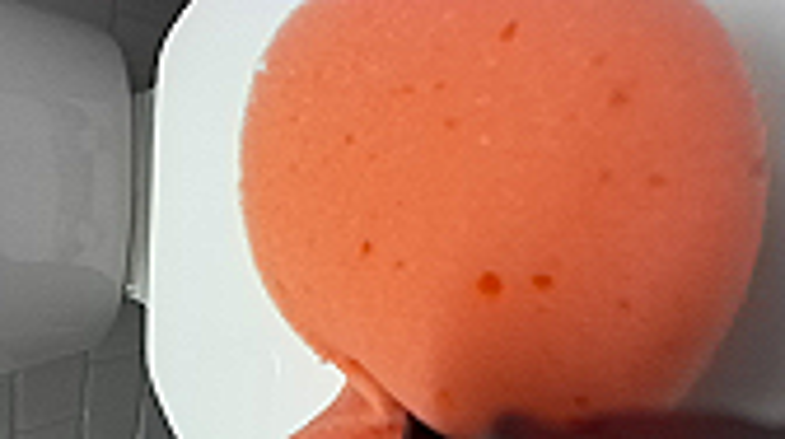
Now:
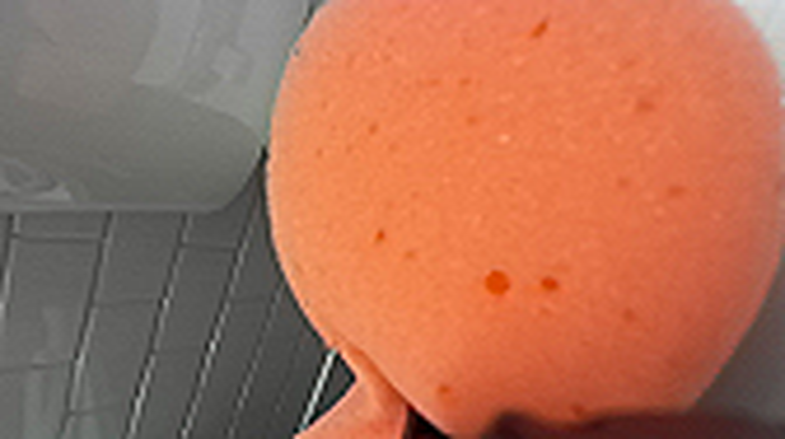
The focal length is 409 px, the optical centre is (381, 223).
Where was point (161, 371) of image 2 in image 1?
out of view
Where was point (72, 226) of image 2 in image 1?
out of view
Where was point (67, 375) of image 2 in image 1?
out of view
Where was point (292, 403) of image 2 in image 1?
out of view
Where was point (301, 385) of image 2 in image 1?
out of view
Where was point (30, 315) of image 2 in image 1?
out of view
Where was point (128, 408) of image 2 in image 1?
out of view
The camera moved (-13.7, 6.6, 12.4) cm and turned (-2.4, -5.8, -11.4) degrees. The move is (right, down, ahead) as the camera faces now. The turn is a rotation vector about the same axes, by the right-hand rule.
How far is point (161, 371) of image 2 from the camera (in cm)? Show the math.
Same point in image 1: out of view, so can't triangulate
Depth ≈ 55.3 cm
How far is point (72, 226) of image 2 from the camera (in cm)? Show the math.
Same point in image 1: out of view, so can't triangulate
Depth ≈ 41.9 cm
